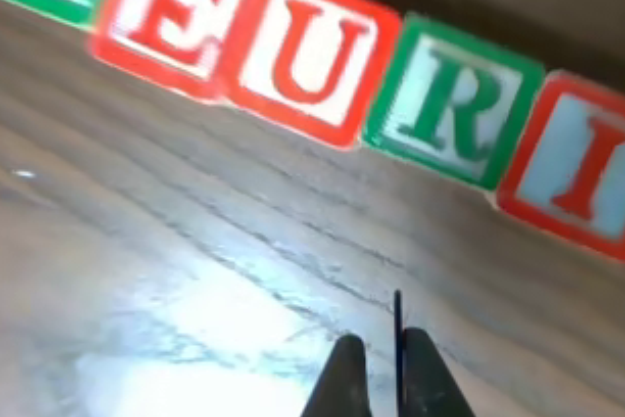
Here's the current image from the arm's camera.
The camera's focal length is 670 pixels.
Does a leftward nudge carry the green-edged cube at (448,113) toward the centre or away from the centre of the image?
toward the centre

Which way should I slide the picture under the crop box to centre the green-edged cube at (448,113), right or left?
left

